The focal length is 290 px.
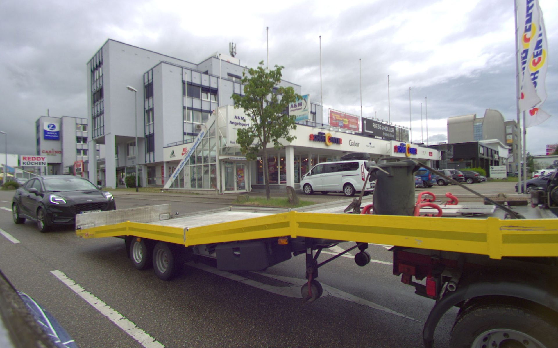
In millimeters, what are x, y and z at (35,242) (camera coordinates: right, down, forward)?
(-5519, 1555, 6676)

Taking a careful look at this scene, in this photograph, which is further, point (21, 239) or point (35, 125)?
point (35, 125)

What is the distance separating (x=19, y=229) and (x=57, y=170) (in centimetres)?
8270

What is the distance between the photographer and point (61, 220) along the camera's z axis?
7527 millimetres

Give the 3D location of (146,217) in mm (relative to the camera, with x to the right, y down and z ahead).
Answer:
(-3108, 1064, 7044)

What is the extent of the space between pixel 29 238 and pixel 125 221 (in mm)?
2603

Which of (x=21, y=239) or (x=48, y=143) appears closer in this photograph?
(x=21, y=239)

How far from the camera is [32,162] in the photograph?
169 feet

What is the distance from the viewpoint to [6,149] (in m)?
46.6

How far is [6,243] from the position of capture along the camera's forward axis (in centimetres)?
655

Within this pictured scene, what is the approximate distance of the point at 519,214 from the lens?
2184 mm

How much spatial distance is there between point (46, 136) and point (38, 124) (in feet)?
21.7

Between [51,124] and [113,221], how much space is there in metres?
82.1

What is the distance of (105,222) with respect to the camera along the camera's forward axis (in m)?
6.36

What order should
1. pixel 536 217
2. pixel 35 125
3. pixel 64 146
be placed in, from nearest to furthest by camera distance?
pixel 536 217, pixel 64 146, pixel 35 125

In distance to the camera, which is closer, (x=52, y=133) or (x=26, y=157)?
(x=26, y=157)

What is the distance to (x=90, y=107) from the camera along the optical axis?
3905 centimetres

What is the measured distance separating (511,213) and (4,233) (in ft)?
34.5

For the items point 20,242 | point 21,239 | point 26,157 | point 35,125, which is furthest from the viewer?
point 35,125

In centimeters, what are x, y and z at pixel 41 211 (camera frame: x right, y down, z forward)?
(-610, 98, 760)

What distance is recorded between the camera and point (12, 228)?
27.7 feet

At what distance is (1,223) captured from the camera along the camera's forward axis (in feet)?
31.1

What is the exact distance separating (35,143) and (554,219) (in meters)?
98.1
